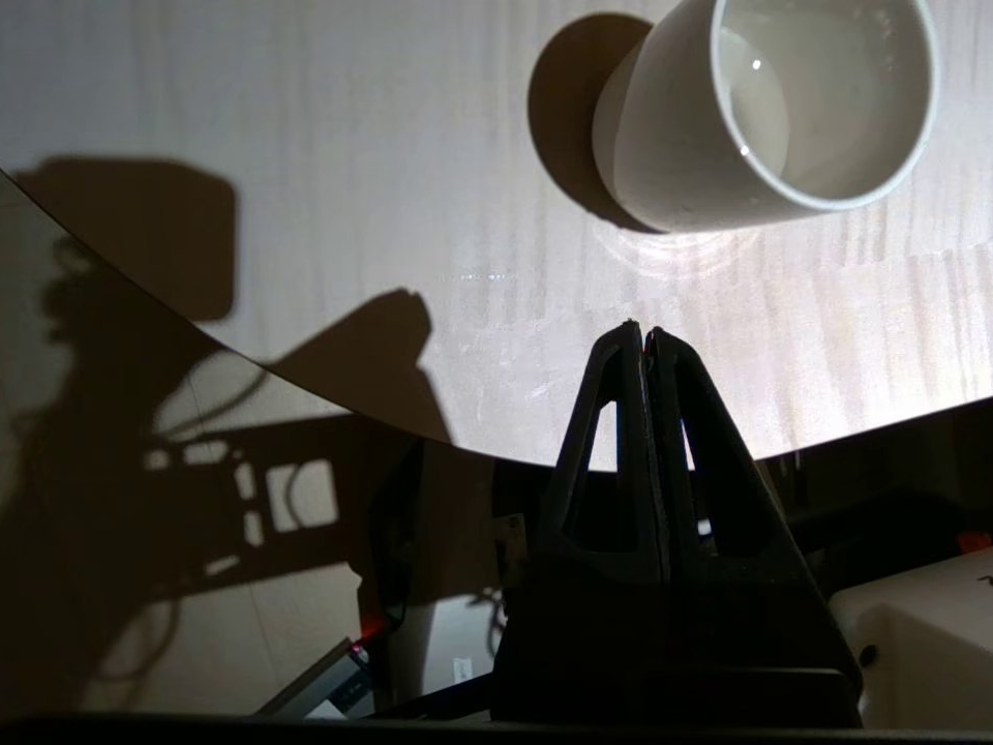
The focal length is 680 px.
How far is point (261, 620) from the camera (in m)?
0.990
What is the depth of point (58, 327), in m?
0.850
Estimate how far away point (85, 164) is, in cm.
21.2
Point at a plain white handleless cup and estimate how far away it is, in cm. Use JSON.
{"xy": [763, 117], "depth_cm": 24.9}
